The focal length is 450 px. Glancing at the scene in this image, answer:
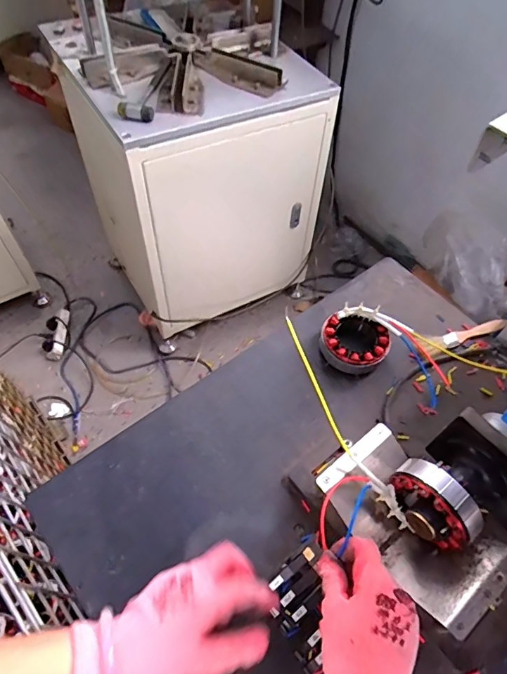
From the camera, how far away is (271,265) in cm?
141.1

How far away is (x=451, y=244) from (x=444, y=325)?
0.71m

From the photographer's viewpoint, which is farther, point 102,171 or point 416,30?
point 416,30

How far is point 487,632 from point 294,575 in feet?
0.63

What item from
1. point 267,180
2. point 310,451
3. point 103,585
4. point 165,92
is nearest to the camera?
point 103,585

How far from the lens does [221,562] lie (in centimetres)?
38.4

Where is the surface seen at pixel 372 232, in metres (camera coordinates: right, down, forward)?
(0.485, -0.427, 1.858)

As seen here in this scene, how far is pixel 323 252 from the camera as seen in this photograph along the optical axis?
1763mm

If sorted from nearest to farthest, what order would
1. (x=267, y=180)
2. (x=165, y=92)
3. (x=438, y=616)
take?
1. (x=438, y=616)
2. (x=165, y=92)
3. (x=267, y=180)

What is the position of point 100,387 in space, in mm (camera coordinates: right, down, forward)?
(-481, 162, 1428)

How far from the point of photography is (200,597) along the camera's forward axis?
1.180 ft

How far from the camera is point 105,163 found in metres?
1.25

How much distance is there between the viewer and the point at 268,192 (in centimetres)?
121.8

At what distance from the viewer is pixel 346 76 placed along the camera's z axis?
1585mm

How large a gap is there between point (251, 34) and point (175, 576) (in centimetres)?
126.0

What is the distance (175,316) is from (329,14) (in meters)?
1.04

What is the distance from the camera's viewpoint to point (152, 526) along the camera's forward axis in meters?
0.47

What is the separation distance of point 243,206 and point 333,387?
0.78m

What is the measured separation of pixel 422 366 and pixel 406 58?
134.7cm

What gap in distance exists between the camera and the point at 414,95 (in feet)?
5.15

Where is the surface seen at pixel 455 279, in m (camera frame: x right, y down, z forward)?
(0.573, -0.161, 1.280)

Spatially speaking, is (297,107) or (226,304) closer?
(297,107)

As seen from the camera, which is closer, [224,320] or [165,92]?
[165,92]
